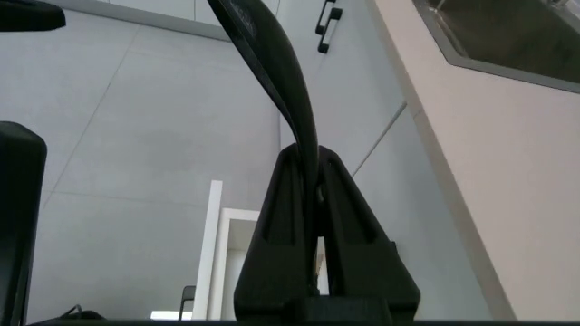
camera-to-spot at pixel (x=94, y=303) distance = 78 cm
lens-to-spot at pixel (x=448, y=269) distance = 26 cm
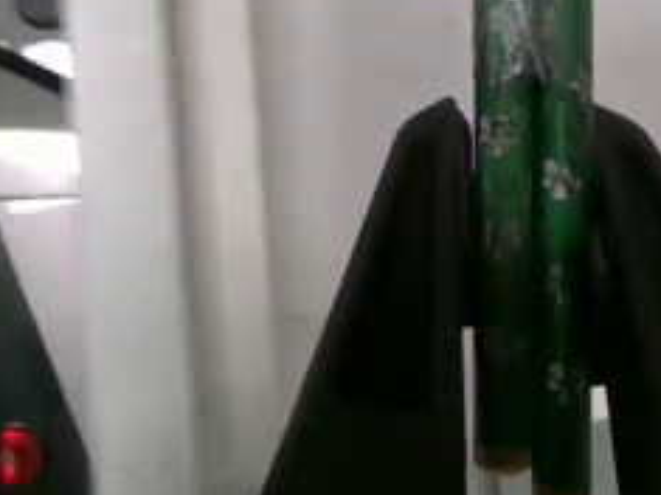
camera-to-spot at pixel (x=139, y=420) distance = 17 cm
lens-to-spot at pixel (x=513, y=260) distance = 11 cm
